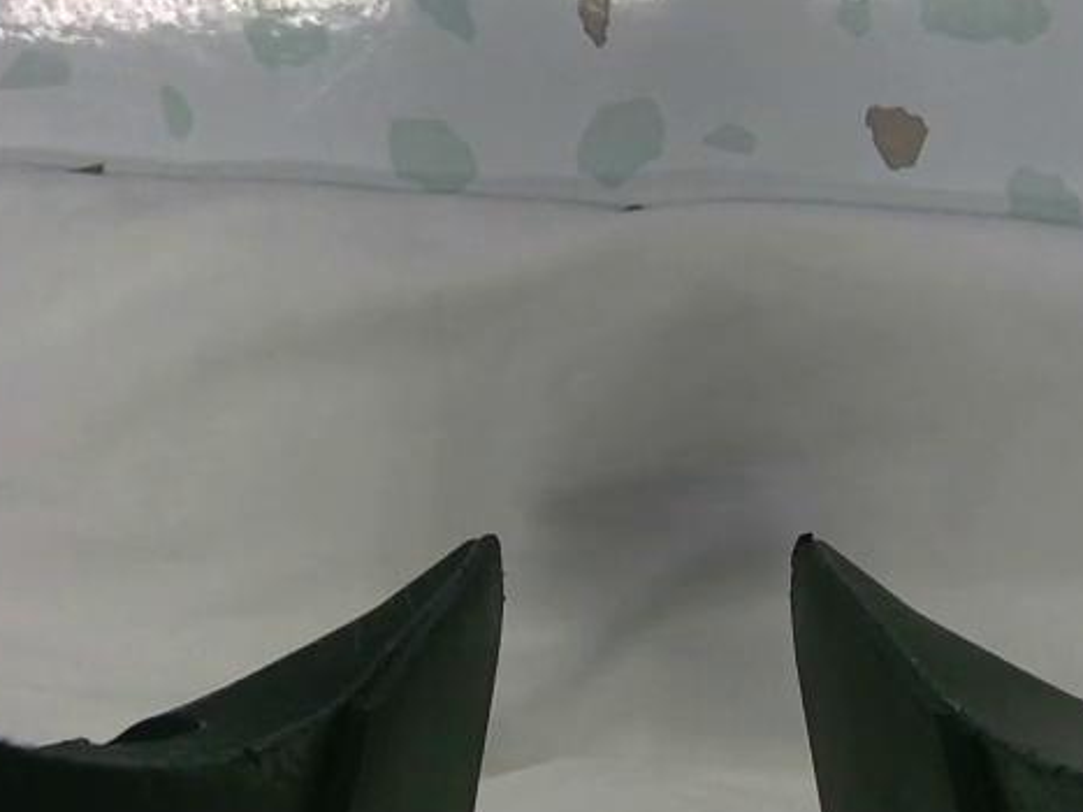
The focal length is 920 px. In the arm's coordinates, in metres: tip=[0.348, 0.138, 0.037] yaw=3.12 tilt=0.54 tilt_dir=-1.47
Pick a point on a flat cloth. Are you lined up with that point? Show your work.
Flat cloth: at (634, 395)
Spot straight below the gripper: (654, 499)
Gap right in the image ≈ -0.003 m
Gap up in the image ≈ 0.021 m
Image right, in the arm's axes = (cos(yaw), sin(yaw)) = (cos(3.12), sin(3.12)) = (-1.000, 0.022)
Image up, in the arm's axes = (-sin(yaw), cos(yaw)) = (-0.022, -1.000)
Move = gap right × image right + gap up × image up = -0.003 × (-1.000, 0.022) + 0.021 × (-0.022, -1.000) = (0.003, -0.021) m
Goal = tip + move = (0.348, 0.138) + (0.003, -0.021) = (0.351, 0.117) m
Length of the move = √(0.003² + (-0.021)²) = 0.021 m
Lined up (within 0.02 m)? 0.021 ≥ 0.02, so no
